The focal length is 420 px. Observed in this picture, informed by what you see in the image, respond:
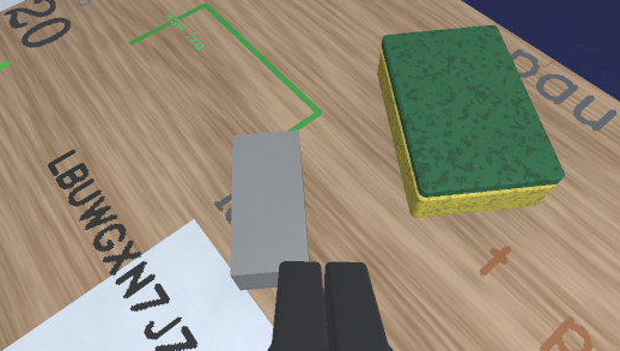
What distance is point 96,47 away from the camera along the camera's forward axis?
24.0 centimetres

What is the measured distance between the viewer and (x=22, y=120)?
0.216m

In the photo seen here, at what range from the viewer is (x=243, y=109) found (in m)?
0.214

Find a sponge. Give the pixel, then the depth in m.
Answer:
(463, 123), 0.172 m

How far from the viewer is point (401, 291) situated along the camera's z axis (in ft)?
0.542

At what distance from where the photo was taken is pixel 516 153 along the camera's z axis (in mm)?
164

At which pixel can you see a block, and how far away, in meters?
(266,207), 0.164 meters

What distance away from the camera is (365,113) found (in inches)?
8.27

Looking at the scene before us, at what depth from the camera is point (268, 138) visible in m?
0.180
